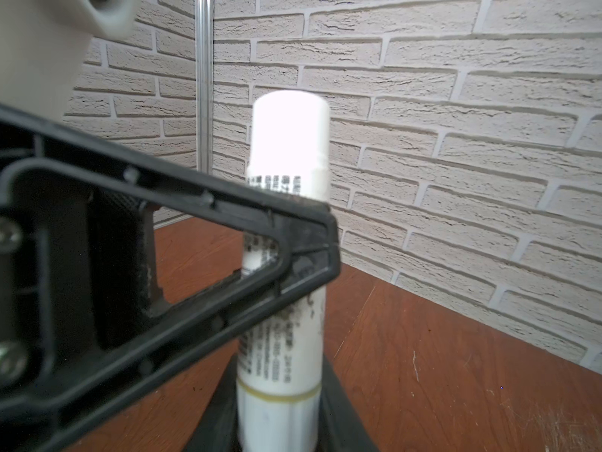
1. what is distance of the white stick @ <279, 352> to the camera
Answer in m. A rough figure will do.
0.06 m
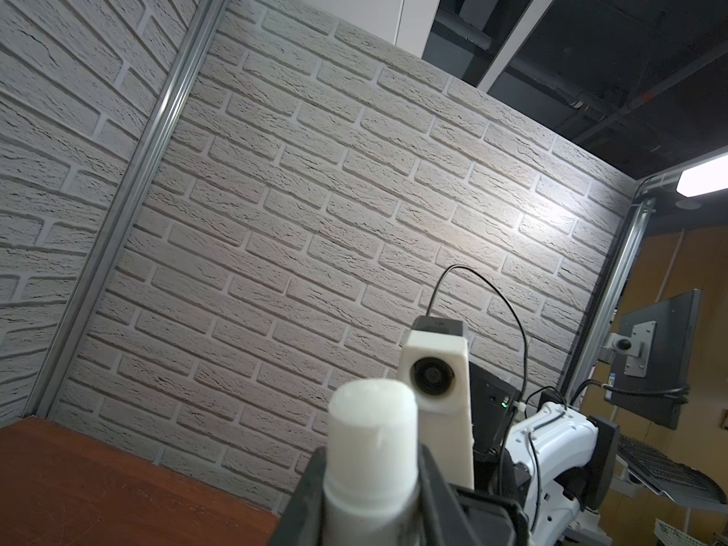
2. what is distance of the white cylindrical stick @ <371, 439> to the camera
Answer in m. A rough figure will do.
0.07 m
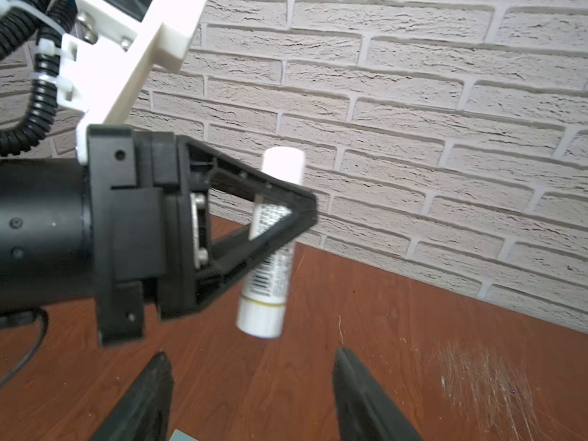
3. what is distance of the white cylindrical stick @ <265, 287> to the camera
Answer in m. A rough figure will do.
0.15 m
